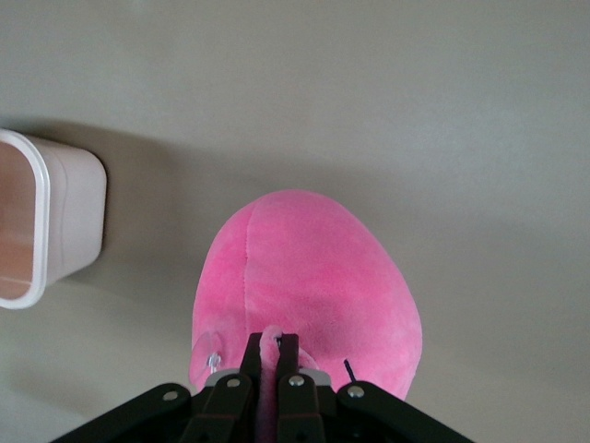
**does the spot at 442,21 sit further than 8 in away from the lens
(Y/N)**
Y

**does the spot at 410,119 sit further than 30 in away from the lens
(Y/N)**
N

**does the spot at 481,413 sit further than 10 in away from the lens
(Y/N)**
Y

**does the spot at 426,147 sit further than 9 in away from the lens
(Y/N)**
Y

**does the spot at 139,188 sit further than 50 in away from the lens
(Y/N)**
N

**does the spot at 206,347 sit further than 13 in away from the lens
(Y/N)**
N

